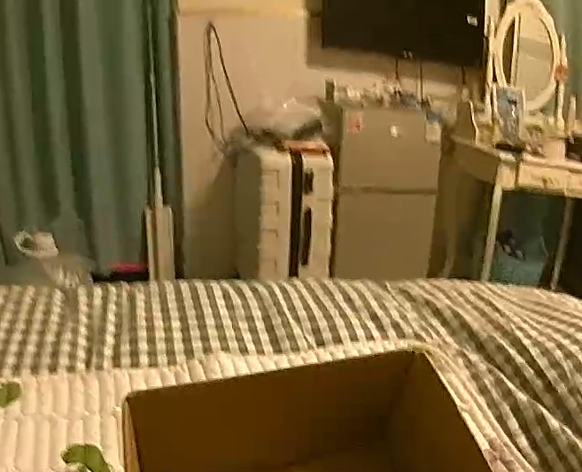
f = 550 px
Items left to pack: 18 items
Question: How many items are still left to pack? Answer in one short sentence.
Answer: There are 18 items left to pack.

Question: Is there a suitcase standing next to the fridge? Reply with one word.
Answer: Yes

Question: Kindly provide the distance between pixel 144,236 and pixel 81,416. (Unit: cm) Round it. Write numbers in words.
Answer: One hundred eighty-seven centimetres

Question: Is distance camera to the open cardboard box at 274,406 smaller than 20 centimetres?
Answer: Nope

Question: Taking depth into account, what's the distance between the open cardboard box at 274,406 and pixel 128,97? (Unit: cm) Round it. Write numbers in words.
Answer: One hundred ninety-five centimetres

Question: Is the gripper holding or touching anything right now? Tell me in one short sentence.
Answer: No gripper is visible in the photo, and nothing is seen being held.

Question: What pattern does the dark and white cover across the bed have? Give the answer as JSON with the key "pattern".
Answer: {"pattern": "checkered"}

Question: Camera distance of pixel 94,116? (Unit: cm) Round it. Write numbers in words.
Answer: Two hundred five centimetres

